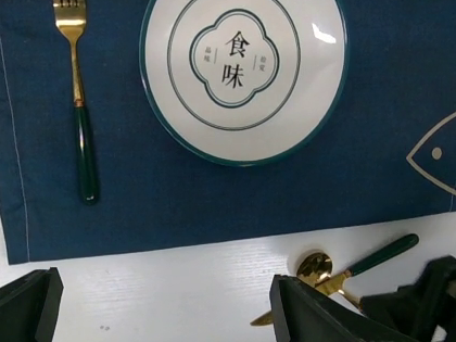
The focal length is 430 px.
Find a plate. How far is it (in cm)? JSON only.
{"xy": [243, 47], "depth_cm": 35.9}
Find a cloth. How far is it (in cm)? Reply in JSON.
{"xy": [420, 25], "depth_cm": 38.3}
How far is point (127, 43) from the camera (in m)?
0.346
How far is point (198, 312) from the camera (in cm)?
43.3
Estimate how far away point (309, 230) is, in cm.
42.3
